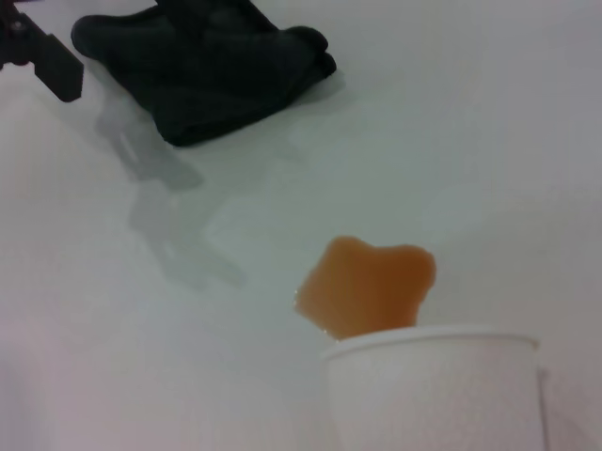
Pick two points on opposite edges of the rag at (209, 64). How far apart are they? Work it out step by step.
Physical size ≈ 11.2 cm
Edges: (121, 84), (325, 39)
Size in pixels = √((325 − 121)² + (84 − 39)²) = 209 px
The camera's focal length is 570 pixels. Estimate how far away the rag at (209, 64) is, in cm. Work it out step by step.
Distance from the camera = focal length × physical size ÷ size in pixels = 570 × 11.2 ÷ 209 = 30.5 cm
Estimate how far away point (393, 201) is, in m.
0.265
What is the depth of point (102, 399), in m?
0.235
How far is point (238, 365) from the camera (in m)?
0.235
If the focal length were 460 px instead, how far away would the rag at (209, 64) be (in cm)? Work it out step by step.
Distance from the camera = focal length × physical size ÷ size in pixels = 460 × 11.2 ÷ 209 = 24.7 cm
